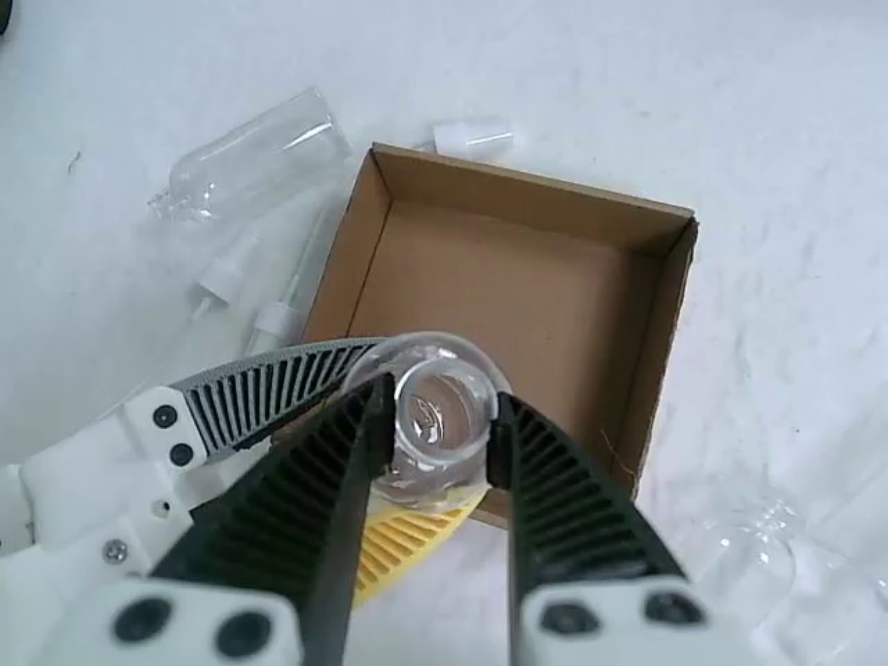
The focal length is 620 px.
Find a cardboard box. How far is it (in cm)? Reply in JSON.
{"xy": [559, 276], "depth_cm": 32.6}
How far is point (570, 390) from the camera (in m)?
0.313
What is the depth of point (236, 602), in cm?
7.6
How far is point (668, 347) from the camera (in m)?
0.270
